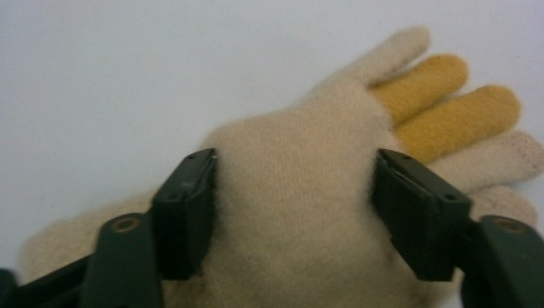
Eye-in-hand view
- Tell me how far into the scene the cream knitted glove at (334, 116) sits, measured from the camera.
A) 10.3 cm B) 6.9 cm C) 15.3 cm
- A) 10.3 cm
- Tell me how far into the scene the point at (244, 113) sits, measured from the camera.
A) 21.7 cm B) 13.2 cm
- B) 13.2 cm
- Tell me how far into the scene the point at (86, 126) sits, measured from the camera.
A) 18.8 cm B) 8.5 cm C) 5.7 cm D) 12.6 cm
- D) 12.6 cm
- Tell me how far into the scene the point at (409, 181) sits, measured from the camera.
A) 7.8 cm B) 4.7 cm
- A) 7.8 cm
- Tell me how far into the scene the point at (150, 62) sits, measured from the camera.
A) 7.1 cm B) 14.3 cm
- B) 14.3 cm
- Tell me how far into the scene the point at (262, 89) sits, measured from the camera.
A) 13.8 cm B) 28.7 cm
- A) 13.8 cm
